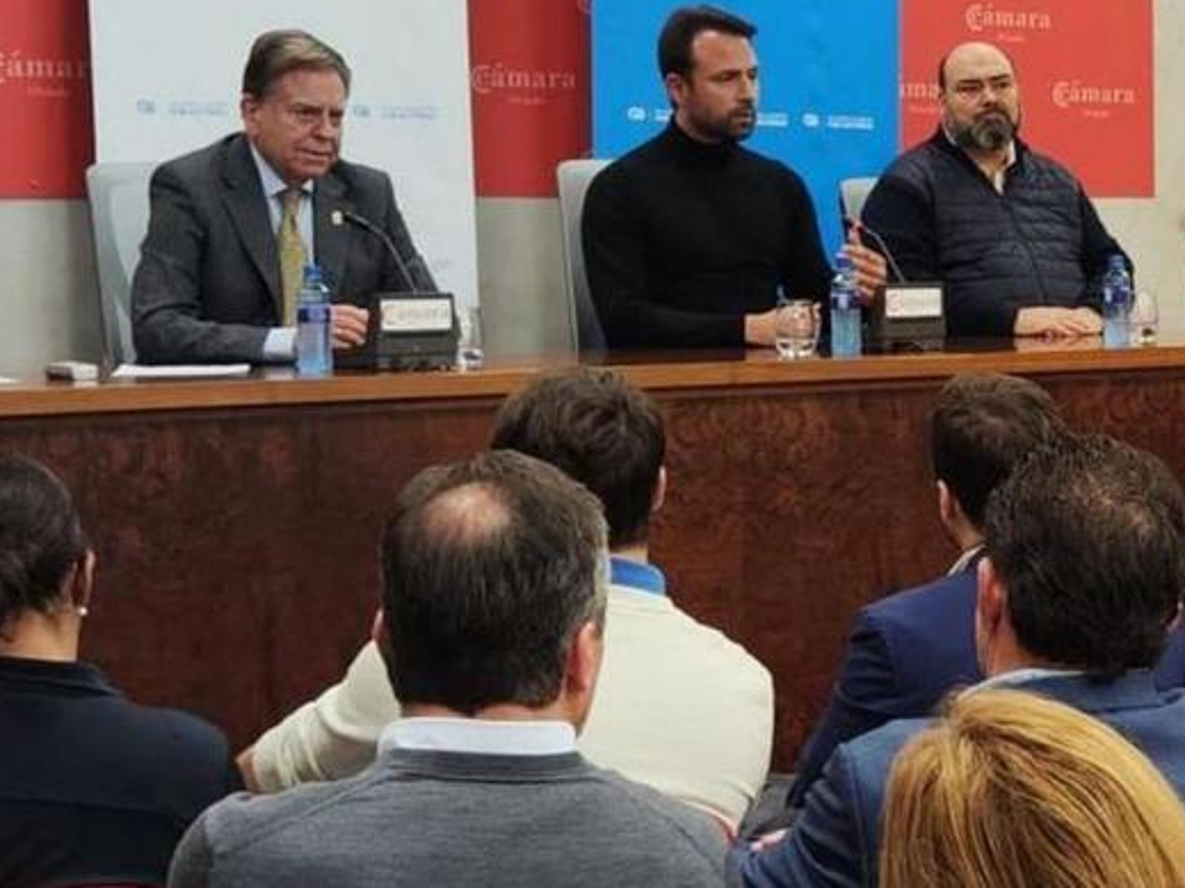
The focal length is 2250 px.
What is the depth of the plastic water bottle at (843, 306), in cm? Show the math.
Edge pixels: (840, 253), (836, 358)
Real size parallel to the image plane ≈ 20.9 cm
Size in the image = √((840 - 836)² + (358 - 253)²) = 105 px
Depth = focal length · real size / size in the image = 2250 · 20.9 / 105 = 447.9 cm
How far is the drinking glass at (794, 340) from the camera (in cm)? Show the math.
Edge pixels: (796, 301), (796, 360)
Real size parallel to the image plane ≈ 11.3 cm
Size in the image = 360 - 301 = 59 px
Depth = focal length · real size / size in the image = 2250 · 11.3 / 59 = 430.9 cm
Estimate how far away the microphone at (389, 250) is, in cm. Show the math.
Edge pixels: (331, 211), (431, 291)
Real size parallel to the image plane ≈ 25.0 cm
Size in the image = √((431 - 331)² + (291 - 211)²) = 128 px
Depth = focal length · real size / size in the image = 2250 · 25.0 / 128 = 439.5 cm
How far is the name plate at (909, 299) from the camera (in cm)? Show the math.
Edge pixels: (883, 302), (943, 302)
Real size parallel to the image plane ≈ 11.9 cm
Size in the image = 943 - 883 = 60 px
Depth = focal length · real size / size in the image = 2250 · 11.9 / 60 = 446.2 cm
